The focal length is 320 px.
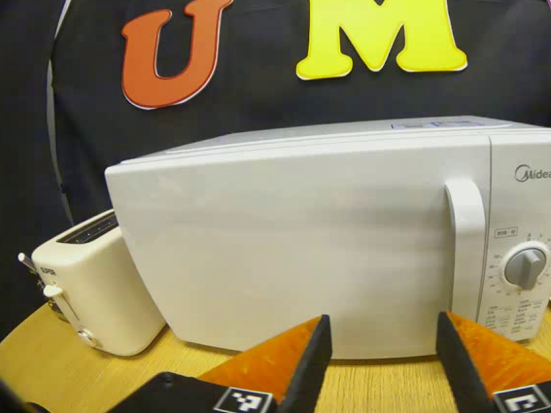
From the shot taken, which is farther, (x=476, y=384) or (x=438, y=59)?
(x=438, y=59)

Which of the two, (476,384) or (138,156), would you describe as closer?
(476,384)

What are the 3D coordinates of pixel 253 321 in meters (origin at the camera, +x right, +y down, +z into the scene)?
(-0.029, 0.123, 0.284)

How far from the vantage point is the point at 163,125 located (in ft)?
2.196

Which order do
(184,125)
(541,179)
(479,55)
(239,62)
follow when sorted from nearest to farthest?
1. (541,179)
2. (479,55)
3. (239,62)
4. (184,125)

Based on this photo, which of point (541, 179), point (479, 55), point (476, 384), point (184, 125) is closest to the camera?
point (476, 384)

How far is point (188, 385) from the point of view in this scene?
0.286 ft

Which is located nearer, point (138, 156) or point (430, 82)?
point (430, 82)

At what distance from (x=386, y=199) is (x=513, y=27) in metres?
0.589

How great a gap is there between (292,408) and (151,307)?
0.323 metres

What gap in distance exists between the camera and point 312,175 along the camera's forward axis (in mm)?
208

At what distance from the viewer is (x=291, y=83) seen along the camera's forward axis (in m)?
0.574

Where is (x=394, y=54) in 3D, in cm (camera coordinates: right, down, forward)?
(20.7, -33.4, 50.0)

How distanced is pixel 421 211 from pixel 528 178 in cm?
8.3

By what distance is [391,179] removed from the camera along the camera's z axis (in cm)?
19.2

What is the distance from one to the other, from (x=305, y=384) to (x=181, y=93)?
0.681m

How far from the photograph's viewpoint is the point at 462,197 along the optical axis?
0.543ft

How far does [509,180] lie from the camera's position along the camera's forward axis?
0.164 meters

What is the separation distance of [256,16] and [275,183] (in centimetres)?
55.3

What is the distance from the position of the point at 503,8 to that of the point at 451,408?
0.775 metres

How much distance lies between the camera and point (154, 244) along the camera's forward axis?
28.2 cm

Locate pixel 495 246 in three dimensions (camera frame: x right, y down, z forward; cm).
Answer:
(15.9, 3.7, 18.6)

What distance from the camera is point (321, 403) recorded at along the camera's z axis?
23.9cm
